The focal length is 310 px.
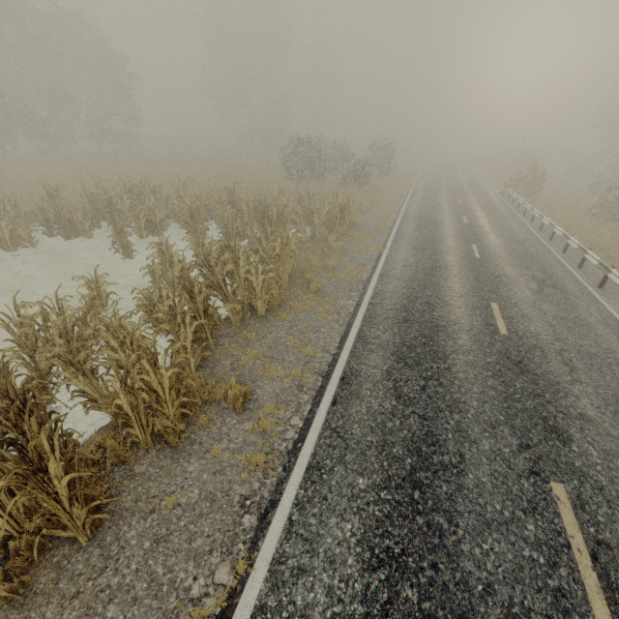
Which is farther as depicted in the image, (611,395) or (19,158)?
(19,158)

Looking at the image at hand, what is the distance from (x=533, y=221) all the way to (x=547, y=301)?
13.7m

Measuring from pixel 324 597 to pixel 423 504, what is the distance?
66.9 inches

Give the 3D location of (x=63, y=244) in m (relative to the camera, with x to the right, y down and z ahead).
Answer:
(-10.56, -2.80, 13.27)

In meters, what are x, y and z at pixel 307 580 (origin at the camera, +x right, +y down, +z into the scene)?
(-0.03, 3.06, 3.50)

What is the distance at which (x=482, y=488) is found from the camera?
4.43 meters

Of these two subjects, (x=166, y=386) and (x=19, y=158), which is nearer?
(x=166, y=386)

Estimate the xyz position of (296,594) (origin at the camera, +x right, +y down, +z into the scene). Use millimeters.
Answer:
(-143, 3122, 3393)

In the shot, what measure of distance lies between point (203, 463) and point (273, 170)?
101ft

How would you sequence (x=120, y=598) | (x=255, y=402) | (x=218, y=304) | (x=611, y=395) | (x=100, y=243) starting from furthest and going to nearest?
1. (x=100, y=243)
2. (x=218, y=304)
3. (x=611, y=395)
4. (x=255, y=402)
5. (x=120, y=598)

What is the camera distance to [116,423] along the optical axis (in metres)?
5.41

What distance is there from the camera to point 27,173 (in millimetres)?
22625

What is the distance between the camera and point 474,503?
426 cm

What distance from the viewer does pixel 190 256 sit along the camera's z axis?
13320 mm

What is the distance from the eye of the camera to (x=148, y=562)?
371 centimetres

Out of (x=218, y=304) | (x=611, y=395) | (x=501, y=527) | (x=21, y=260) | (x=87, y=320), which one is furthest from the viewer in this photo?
(x=21, y=260)

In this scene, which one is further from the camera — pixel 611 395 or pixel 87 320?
pixel 87 320

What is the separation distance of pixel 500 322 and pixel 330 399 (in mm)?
5579

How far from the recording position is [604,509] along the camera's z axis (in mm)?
4285

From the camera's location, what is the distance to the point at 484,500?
4297 millimetres
